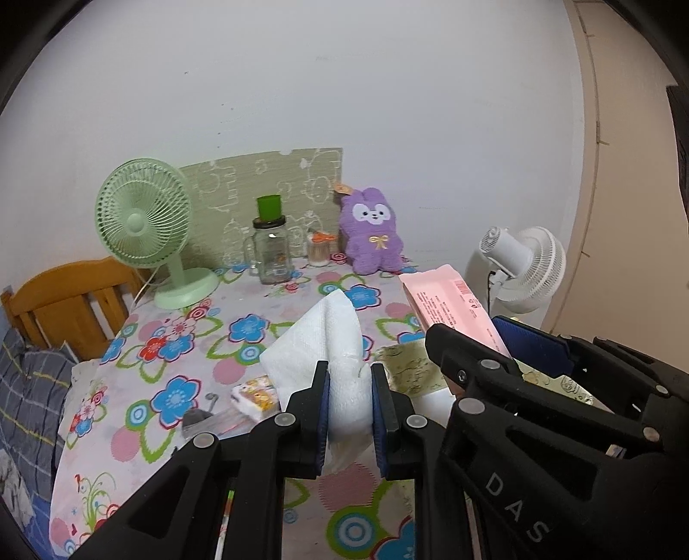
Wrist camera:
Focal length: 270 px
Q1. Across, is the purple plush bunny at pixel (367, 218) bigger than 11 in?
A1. No

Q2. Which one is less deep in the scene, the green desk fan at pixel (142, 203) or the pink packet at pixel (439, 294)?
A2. The pink packet

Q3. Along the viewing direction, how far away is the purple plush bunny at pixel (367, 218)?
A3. Around 0.58 m

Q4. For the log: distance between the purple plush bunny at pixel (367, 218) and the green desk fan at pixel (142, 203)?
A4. Around 0.46 m

